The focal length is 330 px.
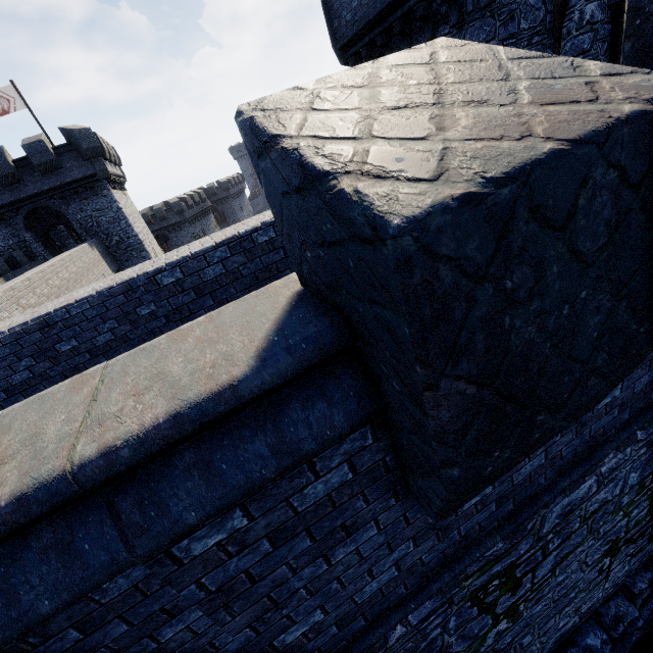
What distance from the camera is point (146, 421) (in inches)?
53.1

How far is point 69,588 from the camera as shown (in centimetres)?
129

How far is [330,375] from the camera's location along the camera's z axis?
5.29 ft

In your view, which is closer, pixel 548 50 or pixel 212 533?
pixel 212 533

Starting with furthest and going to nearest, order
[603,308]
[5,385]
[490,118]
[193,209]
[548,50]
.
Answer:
[193,209] > [548,50] > [5,385] > [603,308] > [490,118]

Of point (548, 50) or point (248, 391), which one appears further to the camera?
point (548, 50)

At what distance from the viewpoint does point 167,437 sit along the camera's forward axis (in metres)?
1.34

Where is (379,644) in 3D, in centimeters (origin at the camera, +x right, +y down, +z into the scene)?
(48, 291, 299)

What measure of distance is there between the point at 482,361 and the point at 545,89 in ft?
3.53

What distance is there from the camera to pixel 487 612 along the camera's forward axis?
4840 millimetres

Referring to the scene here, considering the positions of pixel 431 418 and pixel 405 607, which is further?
pixel 405 607

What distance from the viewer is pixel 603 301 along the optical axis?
131 centimetres

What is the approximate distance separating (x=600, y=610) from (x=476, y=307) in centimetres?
1100

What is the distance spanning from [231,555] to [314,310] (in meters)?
1.34

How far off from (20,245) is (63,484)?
31240 millimetres

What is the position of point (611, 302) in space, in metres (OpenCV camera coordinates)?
(1.17, -0.10, 1.34)

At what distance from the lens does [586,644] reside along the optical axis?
23.8 ft

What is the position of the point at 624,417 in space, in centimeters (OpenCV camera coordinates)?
(286, 88, 313)

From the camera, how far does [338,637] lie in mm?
2398

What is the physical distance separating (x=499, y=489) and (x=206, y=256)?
4.56m

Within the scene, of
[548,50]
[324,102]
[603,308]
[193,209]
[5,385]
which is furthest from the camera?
[193,209]

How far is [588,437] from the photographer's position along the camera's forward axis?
9.68 feet

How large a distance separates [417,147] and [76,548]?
2010 millimetres
